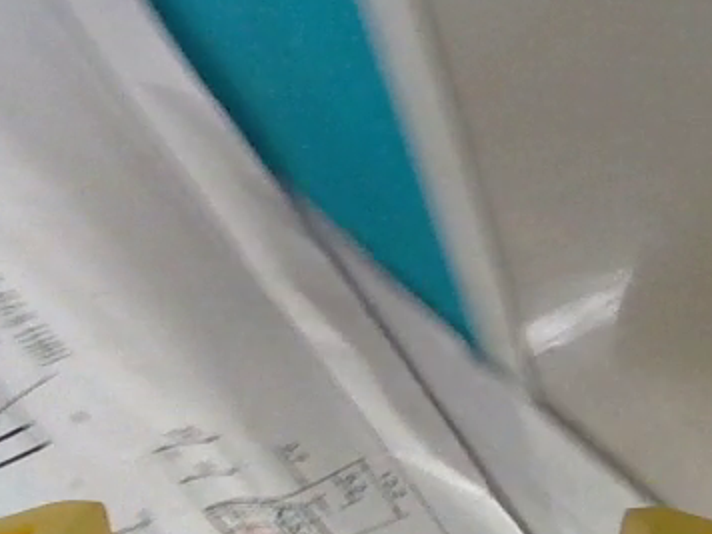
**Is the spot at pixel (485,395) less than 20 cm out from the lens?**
yes

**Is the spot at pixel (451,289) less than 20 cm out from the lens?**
yes

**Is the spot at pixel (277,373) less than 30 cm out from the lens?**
yes

